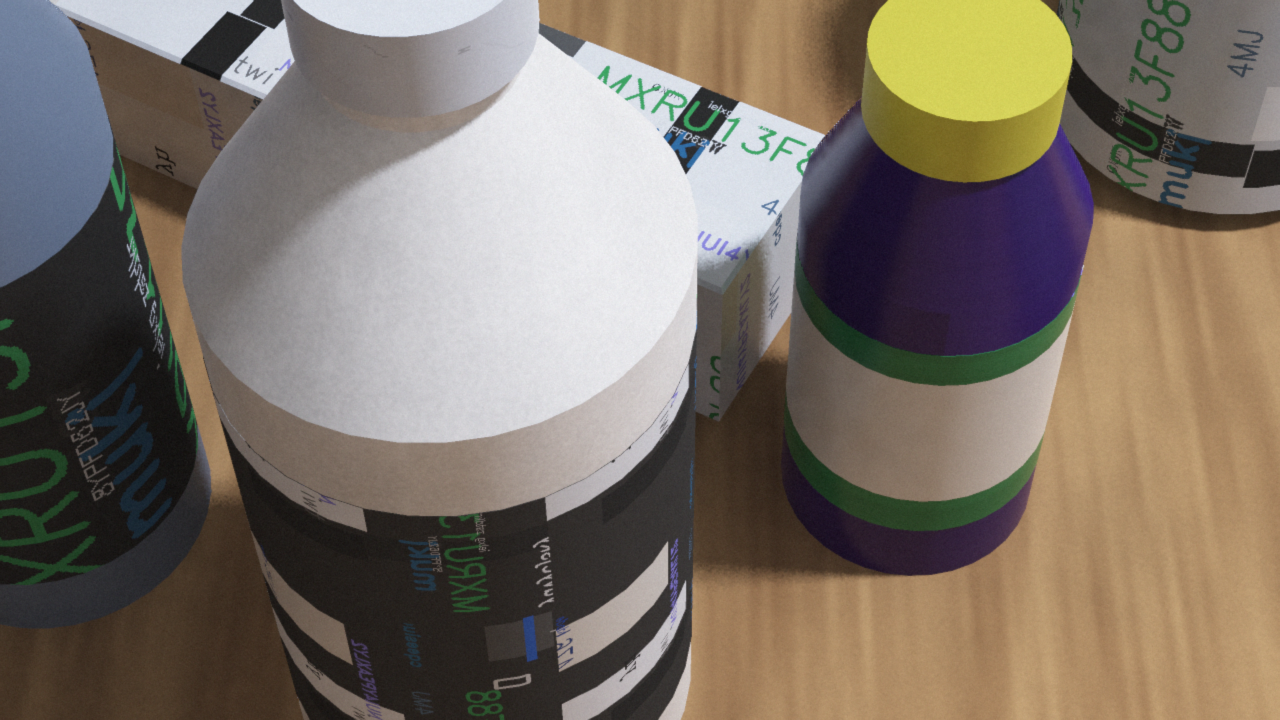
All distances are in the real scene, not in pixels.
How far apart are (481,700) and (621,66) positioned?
14.3 cm

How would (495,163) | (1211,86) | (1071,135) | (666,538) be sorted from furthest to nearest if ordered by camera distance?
(1071,135)
(1211,86)
(666,538)
(495,163)

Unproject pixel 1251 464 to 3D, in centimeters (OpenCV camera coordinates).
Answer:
(11.4, 1.9, 41.1)

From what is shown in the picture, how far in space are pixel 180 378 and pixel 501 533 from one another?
0.113 m

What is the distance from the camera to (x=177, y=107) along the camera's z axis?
1.426 ft

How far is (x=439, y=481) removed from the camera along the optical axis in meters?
0.281

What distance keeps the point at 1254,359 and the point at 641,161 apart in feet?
0.606

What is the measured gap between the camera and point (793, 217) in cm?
40.8

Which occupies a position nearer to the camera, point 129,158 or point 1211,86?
point 1211,86

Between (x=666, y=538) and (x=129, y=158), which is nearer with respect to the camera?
(x=666, y=538)

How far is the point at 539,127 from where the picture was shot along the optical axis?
0.268 m

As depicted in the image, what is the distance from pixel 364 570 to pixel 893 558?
124 mm

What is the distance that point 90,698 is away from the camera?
38.4 cm

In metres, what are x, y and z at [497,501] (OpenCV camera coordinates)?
(-0.018, 0.018, 0.286)

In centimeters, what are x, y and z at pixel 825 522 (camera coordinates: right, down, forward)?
(3.3, 2.9, 39.5)

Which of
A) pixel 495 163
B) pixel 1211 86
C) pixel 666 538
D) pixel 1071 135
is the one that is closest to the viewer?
pixel 495 163

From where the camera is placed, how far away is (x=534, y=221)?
269 millimetres

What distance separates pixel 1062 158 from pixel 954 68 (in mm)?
27

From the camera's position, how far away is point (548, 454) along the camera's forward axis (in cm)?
28.2

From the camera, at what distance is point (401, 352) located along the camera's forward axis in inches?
10.62

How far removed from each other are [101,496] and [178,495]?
0.022 meters

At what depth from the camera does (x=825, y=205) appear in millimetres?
343
